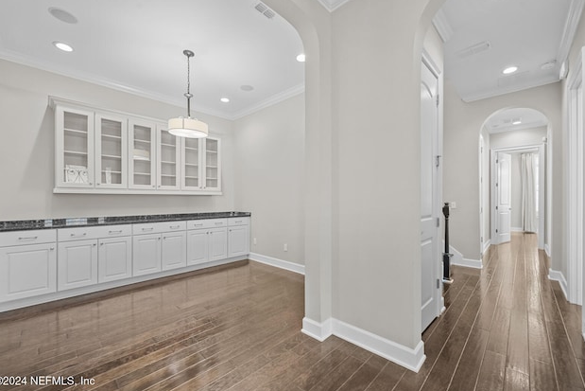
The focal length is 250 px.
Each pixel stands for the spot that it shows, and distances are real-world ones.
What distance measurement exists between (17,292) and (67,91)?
266 cm

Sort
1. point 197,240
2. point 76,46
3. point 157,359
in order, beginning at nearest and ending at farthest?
point 157,359
point 76,46
point 197,240

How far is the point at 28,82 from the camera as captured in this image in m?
3.37

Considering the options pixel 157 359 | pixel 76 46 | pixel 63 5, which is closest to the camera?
pixel 157 359

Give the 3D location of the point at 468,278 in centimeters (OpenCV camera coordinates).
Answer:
(260, 123, 373)

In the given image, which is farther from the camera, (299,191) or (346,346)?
(299,191)

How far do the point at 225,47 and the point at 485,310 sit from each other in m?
4.20

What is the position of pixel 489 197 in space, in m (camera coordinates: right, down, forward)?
(4.68, 0.05, 6.01)

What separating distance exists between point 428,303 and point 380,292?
0.72 m

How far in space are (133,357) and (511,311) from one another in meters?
3.60

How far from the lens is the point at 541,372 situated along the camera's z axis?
1731 mm

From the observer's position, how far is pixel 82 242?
3.28m

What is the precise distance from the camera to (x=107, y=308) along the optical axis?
2899mm

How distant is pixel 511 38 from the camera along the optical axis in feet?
9.37

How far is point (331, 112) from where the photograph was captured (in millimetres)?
2285

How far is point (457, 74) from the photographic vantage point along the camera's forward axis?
372 cm

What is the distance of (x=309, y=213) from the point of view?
2306 millimetres

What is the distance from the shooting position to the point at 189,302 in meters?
3.02

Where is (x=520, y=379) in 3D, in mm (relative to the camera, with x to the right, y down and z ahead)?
(1512, 1217, 1669)

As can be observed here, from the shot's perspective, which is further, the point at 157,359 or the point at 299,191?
the point at 299,191

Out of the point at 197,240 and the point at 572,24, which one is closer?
the point at 572,24

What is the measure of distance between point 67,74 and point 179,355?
405 centimetres

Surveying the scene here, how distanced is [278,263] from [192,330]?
7.53 feet
